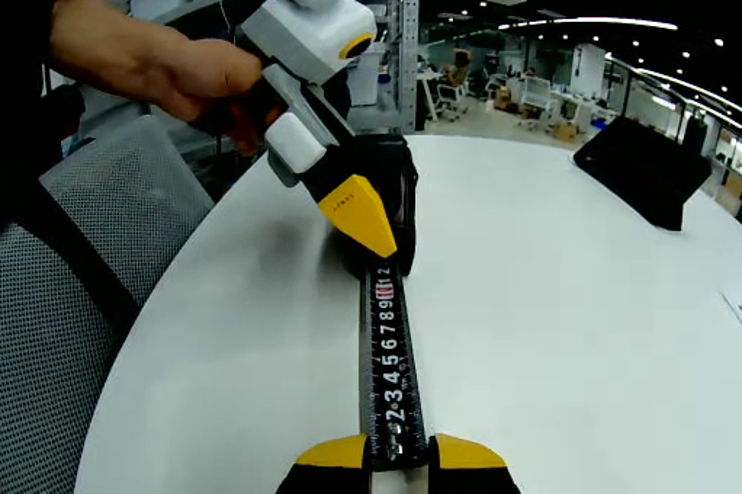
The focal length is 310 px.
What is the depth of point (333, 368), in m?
0.159
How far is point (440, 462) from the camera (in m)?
0.085
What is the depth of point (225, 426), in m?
0.127
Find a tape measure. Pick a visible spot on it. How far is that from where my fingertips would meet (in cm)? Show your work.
Where the fingertips would meet: at (411, 424), depth ≈ 12.5 cm
Tape measure: at (392, 419), depth ≈ 11.5 cm
Ahead = object depth - fingertip depth = 11.5 - 12.5 = -1.0 cm
Right of the fingertips ≈ -0.8 cm
Down from the fingertips ≈ -0.7 cm
Straight-line distance = √(ahead² + right² + down²) = √((-1.0)² + (-0.8)² + (-0.7)²) = 1.5 cm
